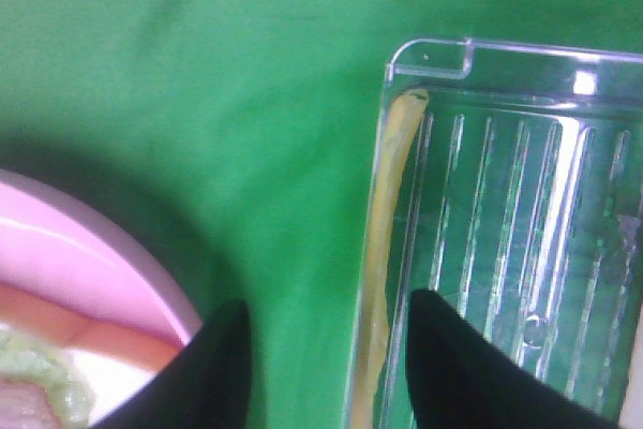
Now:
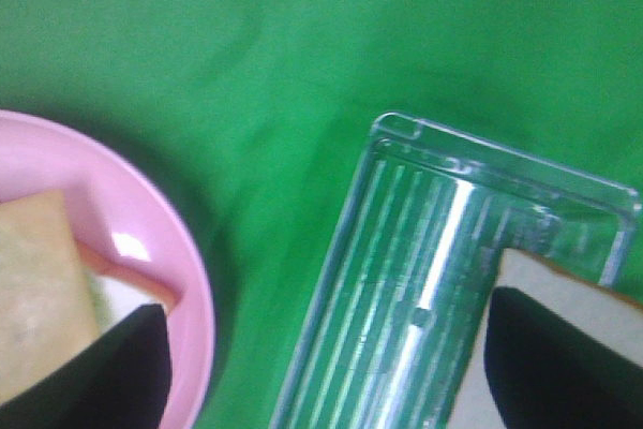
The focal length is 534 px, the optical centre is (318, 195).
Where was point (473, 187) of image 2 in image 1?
[587, 124]
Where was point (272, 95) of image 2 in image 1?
[243, 49]
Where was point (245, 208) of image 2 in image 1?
[243, 219]
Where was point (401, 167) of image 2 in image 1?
[460, 117]
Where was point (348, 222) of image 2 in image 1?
[394, 214]
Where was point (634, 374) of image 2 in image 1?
on the gripper
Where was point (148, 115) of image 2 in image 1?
[83, 117]
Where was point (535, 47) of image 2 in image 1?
out of view
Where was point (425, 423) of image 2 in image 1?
out of view
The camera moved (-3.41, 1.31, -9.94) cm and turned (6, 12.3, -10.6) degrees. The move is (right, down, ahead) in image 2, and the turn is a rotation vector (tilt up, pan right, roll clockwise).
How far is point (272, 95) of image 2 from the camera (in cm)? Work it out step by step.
In image 1: (243, 49)
Lens distortion: small
Without the rotation = (243, 49) rotated by (-6, -12.3, 10.6) degrees = (149, 80)
Disparity in x = 149 - 272 = -123 px
Pixels from centre = 149 - 318 = -169 px
Depth = (focal length · move right - pixels from centre · move ahead) / disparity = (534 · (-3.41) - (-169) · (-9.94)) / (-123) = (-1820.94 - 1679.86) / (-123) = -3500.8 / (-123) = 28.5 cm
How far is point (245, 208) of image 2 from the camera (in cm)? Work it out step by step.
In image 1: (243, 219)
Lens distortion: small
Without the rotation = (243, 219) rotated by (-6, -12.3, 10.6) degrees = (111, 252)
Disparity in x = 111 - 245 = -134 px
Pixels from centre = 111 - 318 = -207 px
Depth = (focal length · move right - pixels from centre · move ahead) / disparity = (534 · (-3.41) - (-207) · (-9.94)) / (-134) = (-1820.94 - 2057.58) / (-134) = -3878.52 / (-134) = 28.9 cm
